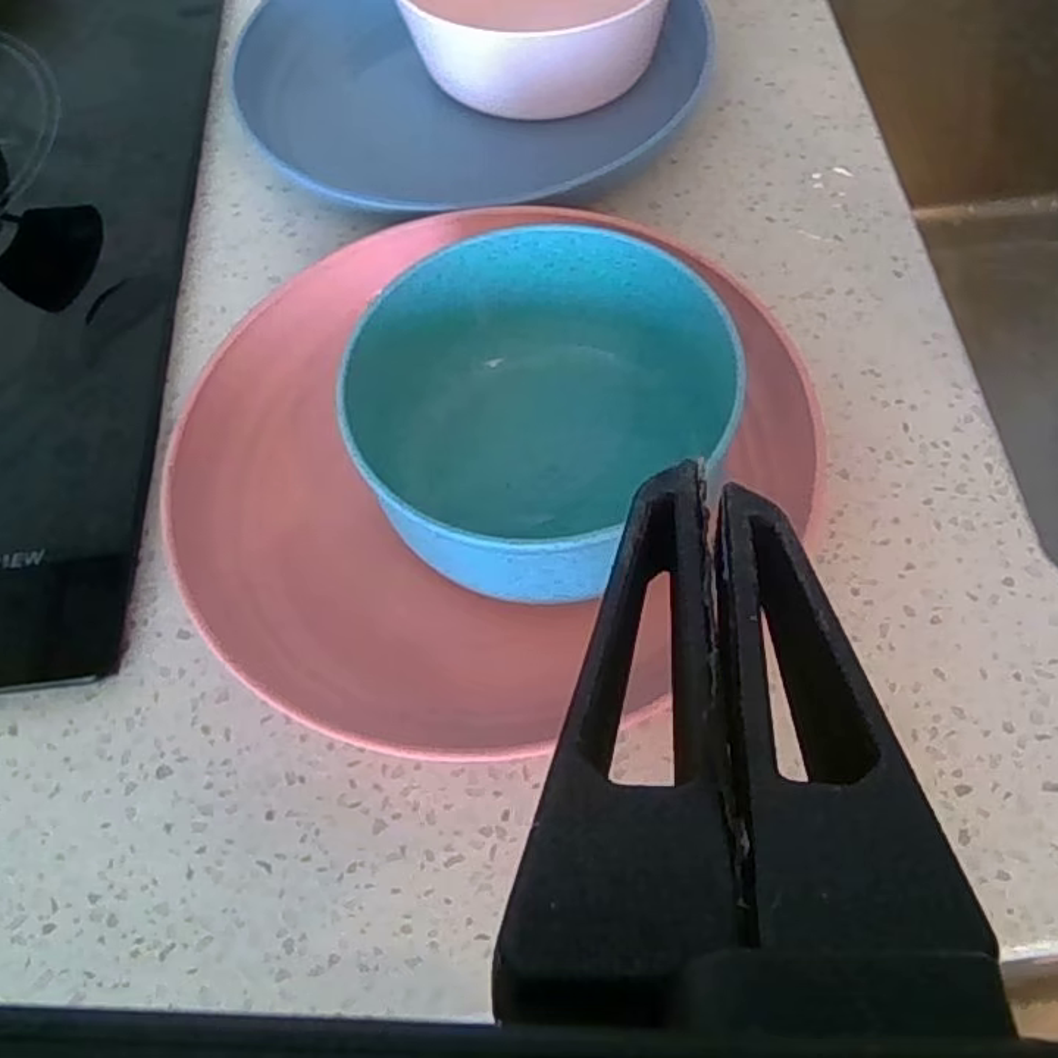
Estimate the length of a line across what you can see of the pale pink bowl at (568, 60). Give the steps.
Real size ≈ 9.0 cm
Edge pixels: (423, 60), (651, 60)
Size in pixels = 651 - 423 = 228 px
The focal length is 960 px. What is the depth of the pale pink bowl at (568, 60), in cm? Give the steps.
Distance from the camera = focal length × real size / size in pixels = 960 × 9.0 / 228 = 37.9 cm
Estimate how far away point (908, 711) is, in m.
0.270
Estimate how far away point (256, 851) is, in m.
0.261
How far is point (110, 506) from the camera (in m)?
0.309
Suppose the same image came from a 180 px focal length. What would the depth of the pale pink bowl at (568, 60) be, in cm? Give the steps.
Distance from the camera = focal length × real size / size in pixels = 180 × 9.0 / 228 = 7.1 cm
